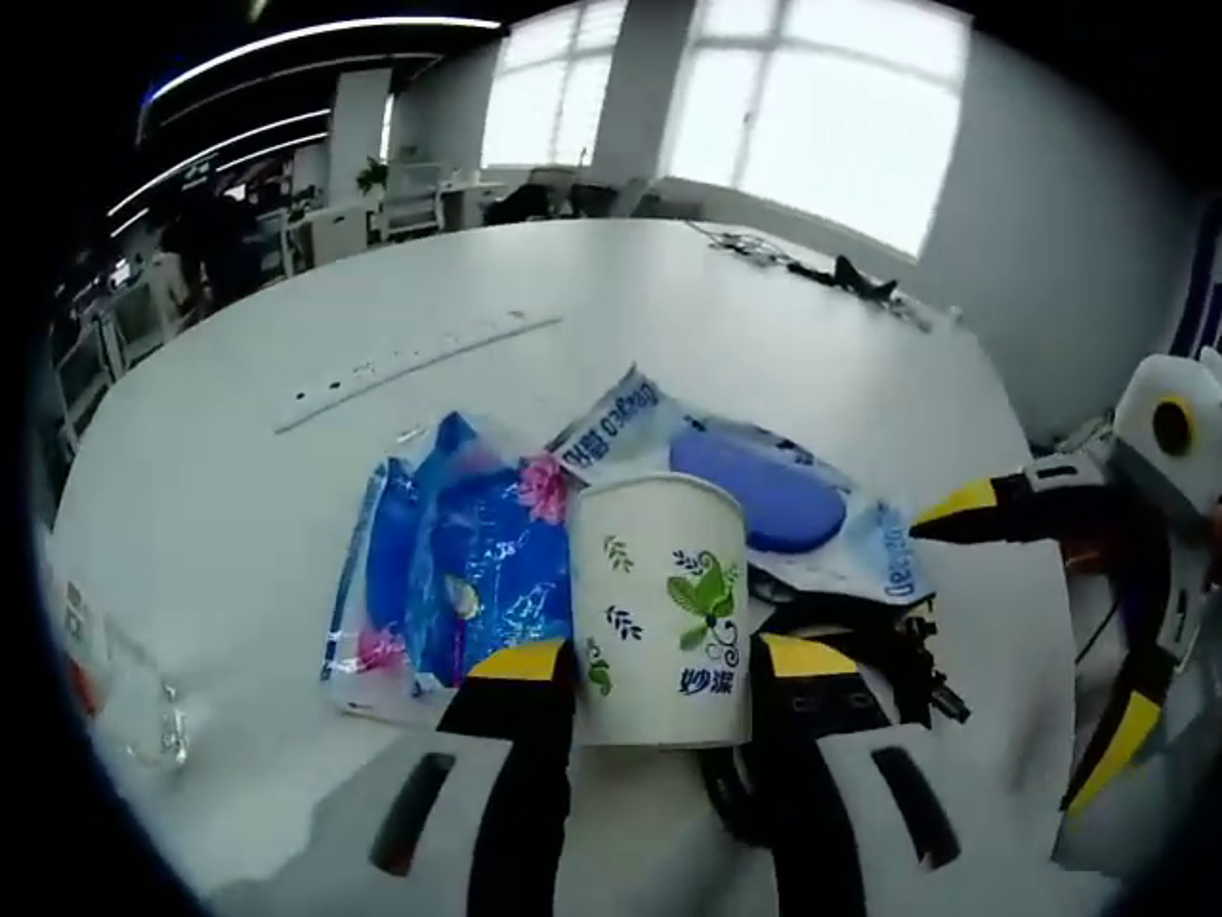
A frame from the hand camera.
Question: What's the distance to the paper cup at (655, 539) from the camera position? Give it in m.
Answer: The camera is 0.112 m from the paper cup at (655, 539).

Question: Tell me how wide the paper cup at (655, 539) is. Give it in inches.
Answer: I'd say 2.0 in.

